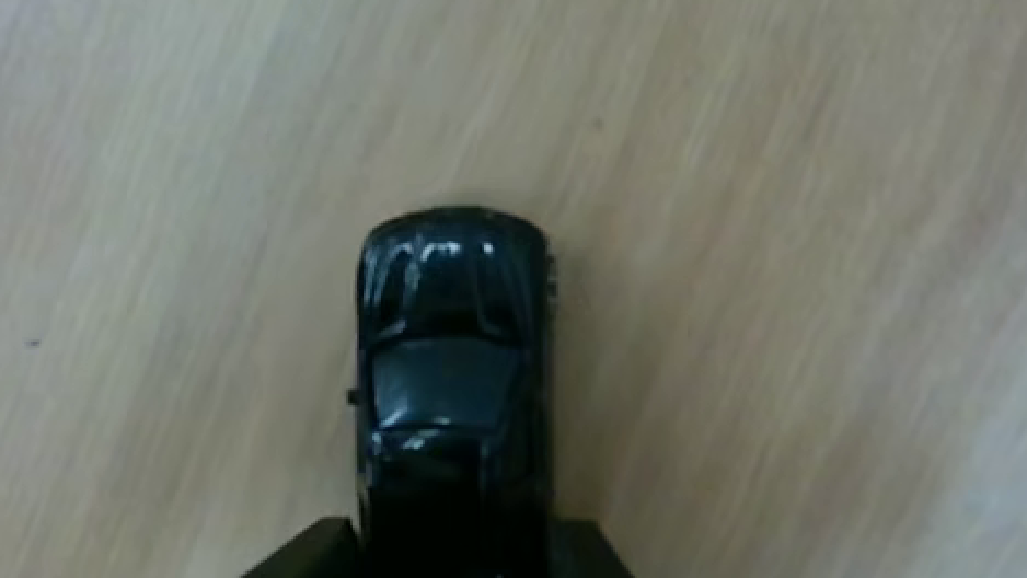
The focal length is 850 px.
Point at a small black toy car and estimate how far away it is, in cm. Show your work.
Position in the image: (449, 425)
Edge pixels: (357, 450), (549, 453)
Apparent span = √((549 − 357)² + (453 − 450)²) = 192 px
Actual span ≈ 2.6 cm
Depth = focal length × actual span / apparent span = 850 × 2.6 / 192 = 11.5 cm
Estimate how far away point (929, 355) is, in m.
0.12
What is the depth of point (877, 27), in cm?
12.1
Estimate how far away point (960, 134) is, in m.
0.12
